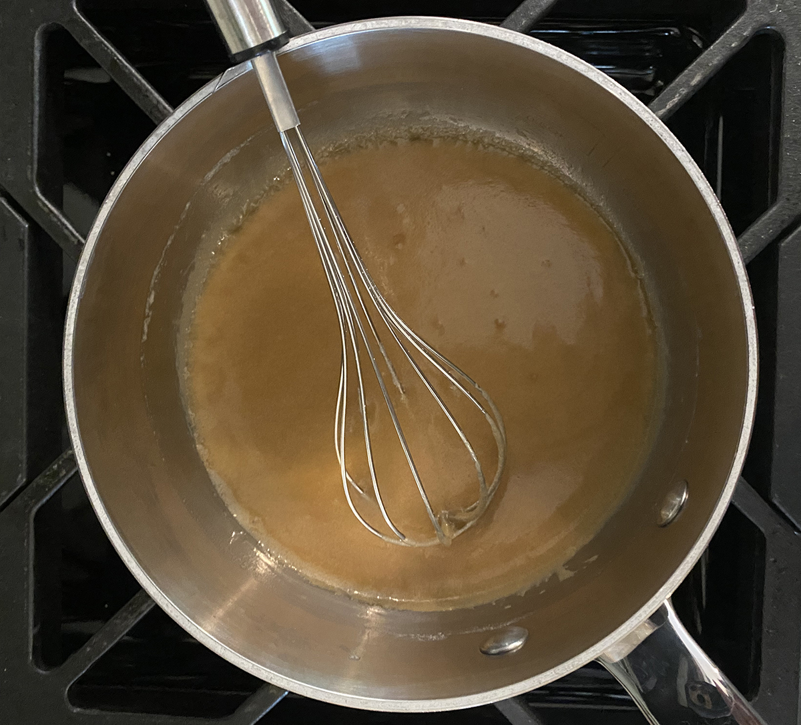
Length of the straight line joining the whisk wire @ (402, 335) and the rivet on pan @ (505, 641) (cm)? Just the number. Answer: 9.9
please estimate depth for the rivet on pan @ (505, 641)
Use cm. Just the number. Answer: 30.1
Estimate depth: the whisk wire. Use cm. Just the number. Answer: 31.9
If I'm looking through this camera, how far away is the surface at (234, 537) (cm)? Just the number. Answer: 32.5
